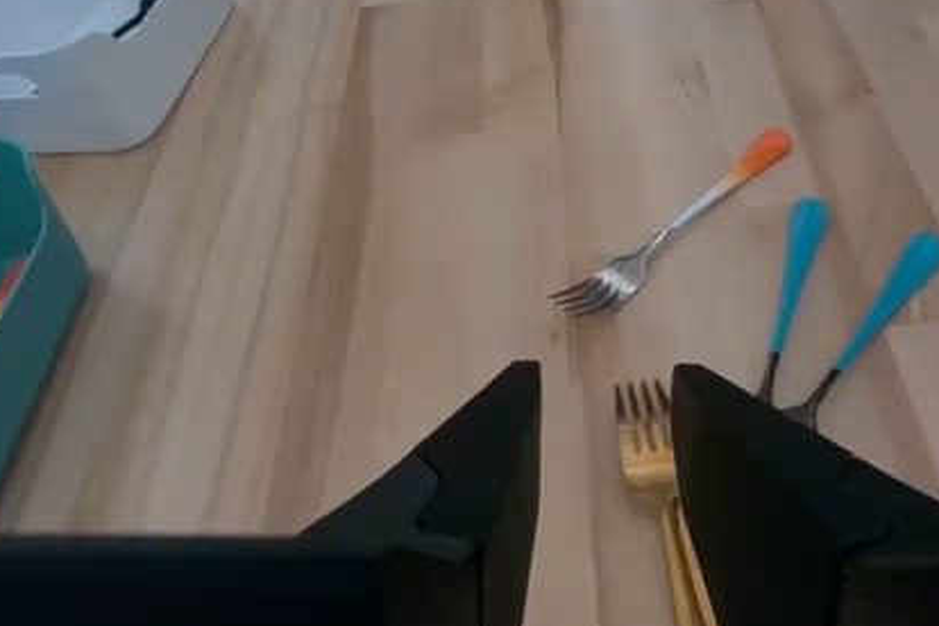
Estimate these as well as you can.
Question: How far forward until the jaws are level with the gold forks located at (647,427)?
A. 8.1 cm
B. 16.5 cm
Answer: B

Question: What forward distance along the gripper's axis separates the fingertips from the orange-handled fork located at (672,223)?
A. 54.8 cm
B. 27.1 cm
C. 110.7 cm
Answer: B

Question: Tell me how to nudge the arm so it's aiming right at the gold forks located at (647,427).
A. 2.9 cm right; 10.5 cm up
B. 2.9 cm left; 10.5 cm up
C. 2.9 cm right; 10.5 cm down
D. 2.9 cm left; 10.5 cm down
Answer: C

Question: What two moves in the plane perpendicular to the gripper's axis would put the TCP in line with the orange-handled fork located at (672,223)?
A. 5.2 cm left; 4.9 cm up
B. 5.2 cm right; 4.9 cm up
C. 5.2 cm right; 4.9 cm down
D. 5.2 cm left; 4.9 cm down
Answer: C

